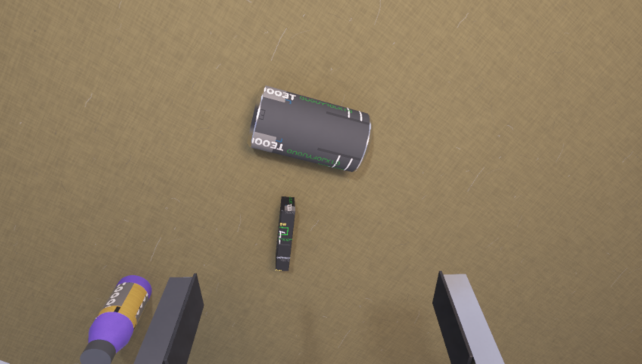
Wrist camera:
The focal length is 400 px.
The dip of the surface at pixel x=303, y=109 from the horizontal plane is 47 degrees.
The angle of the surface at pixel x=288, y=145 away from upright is 65 degrees.
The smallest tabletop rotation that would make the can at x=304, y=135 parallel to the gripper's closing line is 16 degrees.
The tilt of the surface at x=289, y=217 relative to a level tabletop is 0 degrees.
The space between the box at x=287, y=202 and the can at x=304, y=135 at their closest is 6.0cm.
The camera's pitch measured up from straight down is 22 degrees.
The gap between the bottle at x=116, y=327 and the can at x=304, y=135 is 23.5cm.
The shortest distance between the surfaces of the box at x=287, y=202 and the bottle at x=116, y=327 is 16.7cm.
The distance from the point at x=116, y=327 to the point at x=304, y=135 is 29.1cm.
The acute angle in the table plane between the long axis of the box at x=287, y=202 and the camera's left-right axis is 83 degrees.
